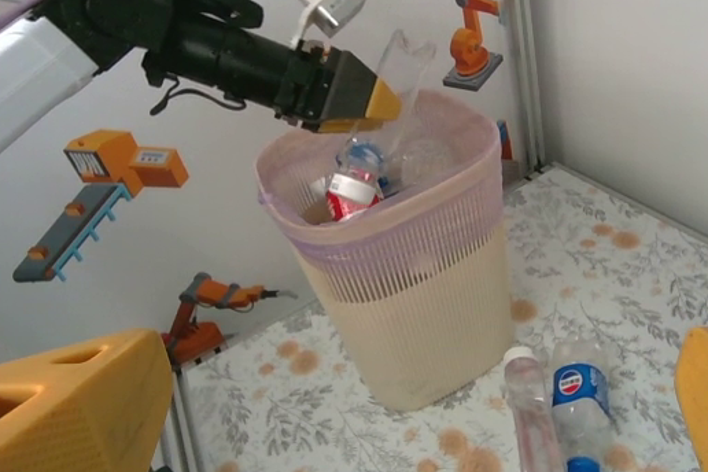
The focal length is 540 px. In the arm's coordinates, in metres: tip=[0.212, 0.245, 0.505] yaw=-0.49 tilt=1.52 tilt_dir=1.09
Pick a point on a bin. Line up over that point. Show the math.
Bin: at (408, 276)
Spot straight below the gripper: below the picture
Gap right in the picture: about -0.064 m
Gap up in the picture: about 0.337 m
Picture right, in the arm's axes = (cos(yaw), sin(yaw)) = (cos(-0.49), sin(-0.49)) = (0.882, -0.471)
Picture up, in the arm's axes = (-sin(yaw), cos(yaw)) = (0.471, 0.882)
Move = gap right * picture right + gap up * picture up = -0.064 * (0.882, -0.471) + 0.337 * (0.471, 0.882) = (0.102, 0.327) m
New position = tip + move = (0.212, 0.245) + (0.102, 0.327) = (0.314, 0.572) m
Distance to move = sqrt(0.102^2 + 0.327^2) = 0.343 m
Already lined up (within 0.02 m)? 0.343 >= 0.02, so no
